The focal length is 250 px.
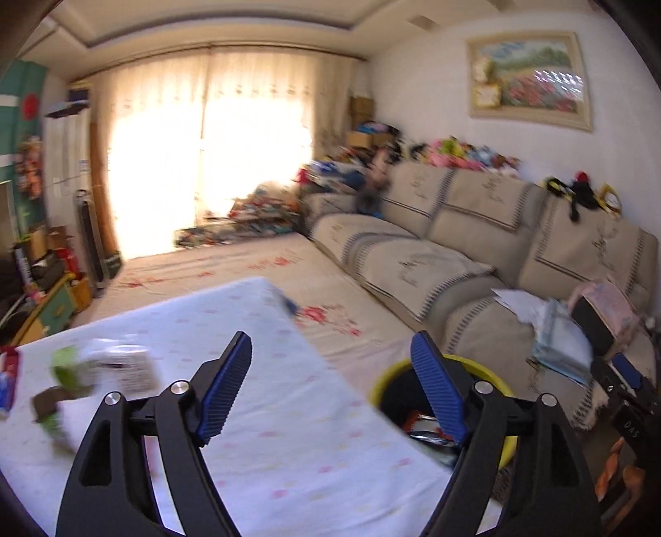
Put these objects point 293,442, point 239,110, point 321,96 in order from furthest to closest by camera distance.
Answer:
point 321,96 > point 239,110 > point 293,442

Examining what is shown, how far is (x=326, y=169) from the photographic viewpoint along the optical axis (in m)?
2.174

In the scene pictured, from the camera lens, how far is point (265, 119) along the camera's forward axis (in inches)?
89.53

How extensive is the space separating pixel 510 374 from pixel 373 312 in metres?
0.784

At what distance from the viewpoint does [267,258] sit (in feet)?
6.321

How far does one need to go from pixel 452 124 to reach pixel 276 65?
6.234ft

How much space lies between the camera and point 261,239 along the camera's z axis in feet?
7.732

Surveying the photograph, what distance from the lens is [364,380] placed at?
884 mm

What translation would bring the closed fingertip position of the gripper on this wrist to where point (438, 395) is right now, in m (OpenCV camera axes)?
(0.041, 0.010, -0.051)

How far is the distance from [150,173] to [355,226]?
6.990 feet

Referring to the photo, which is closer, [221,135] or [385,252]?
[385,252]

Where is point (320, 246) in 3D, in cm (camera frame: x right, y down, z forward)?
(-5.8, -20.9, 203.0)

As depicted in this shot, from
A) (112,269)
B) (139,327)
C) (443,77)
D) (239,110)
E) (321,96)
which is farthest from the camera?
(321,96)

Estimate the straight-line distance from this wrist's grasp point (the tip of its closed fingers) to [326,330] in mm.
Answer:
1064

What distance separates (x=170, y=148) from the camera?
1.987 m

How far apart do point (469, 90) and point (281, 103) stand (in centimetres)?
186.7

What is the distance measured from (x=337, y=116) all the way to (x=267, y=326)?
2.885 m

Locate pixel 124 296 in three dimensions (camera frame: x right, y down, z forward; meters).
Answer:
(-1.385, 0.166, 1.321)

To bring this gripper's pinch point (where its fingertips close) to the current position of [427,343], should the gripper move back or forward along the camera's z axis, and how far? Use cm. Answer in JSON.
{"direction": "back", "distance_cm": 3.2}

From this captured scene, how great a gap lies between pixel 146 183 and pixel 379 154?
93.74 inches

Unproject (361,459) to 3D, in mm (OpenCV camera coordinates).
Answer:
(31, 172, 187)

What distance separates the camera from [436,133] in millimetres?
1793

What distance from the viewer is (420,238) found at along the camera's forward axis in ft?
5.744

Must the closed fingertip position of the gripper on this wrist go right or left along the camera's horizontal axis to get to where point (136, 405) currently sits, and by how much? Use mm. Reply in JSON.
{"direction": "left", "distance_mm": 66}

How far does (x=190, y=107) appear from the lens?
188.4cm

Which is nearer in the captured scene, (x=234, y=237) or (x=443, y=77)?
(x=443, y=77)

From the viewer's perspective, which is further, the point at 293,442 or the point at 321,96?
the point at 321,96
